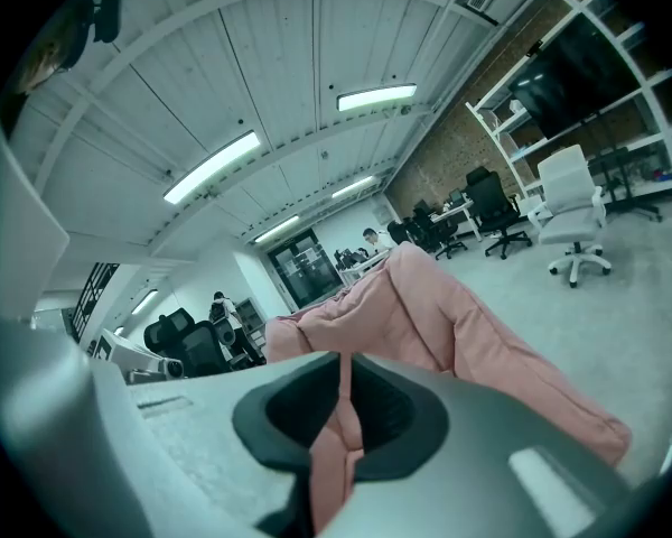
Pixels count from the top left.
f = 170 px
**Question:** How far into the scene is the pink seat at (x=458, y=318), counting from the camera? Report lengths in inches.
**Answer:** Roughly 13.4in from the viewpoint.

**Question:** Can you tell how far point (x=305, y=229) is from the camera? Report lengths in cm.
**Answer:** Looks like 461.3cm.

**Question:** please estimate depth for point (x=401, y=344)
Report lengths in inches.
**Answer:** Point (x=401, y=344) sits about 18.4in away.

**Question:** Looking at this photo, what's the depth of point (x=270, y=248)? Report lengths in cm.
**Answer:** About 463.0cm.

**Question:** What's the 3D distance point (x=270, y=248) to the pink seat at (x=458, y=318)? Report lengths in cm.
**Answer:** They're about 485.0cm apart.

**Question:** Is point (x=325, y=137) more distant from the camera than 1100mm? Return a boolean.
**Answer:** True

